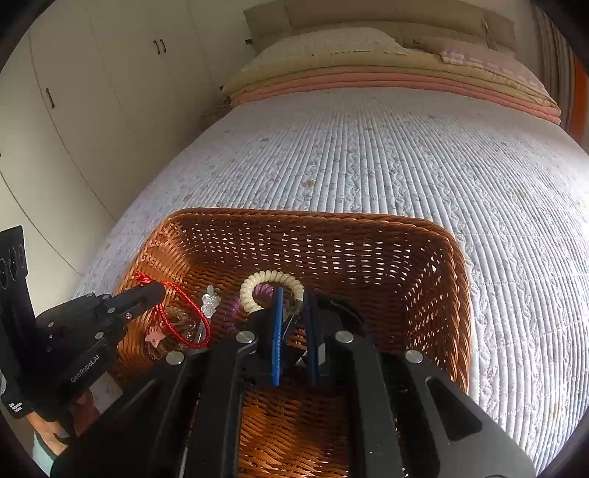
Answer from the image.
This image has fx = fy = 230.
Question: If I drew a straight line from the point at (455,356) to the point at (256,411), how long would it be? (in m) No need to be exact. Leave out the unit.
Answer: 0.14

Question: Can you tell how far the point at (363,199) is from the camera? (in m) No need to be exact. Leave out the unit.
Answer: 0.27

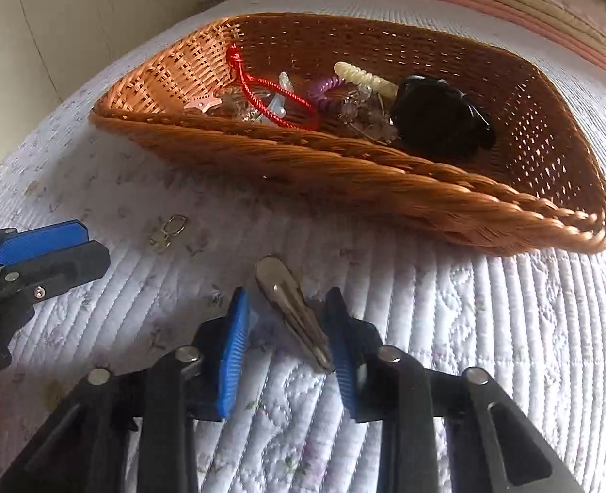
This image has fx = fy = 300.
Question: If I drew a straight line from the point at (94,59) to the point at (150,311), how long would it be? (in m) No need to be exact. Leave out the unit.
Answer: 1.27

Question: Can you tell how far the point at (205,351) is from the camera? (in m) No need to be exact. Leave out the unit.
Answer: 0.08

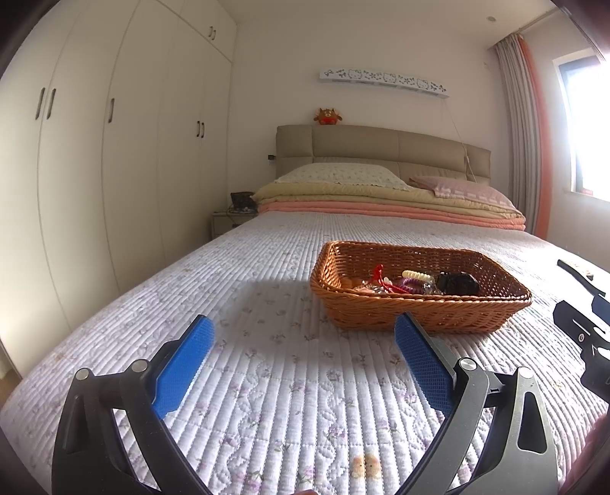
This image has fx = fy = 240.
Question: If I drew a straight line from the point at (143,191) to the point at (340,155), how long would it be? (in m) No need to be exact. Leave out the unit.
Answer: 1.34

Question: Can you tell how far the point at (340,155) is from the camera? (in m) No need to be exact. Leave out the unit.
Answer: 1.64

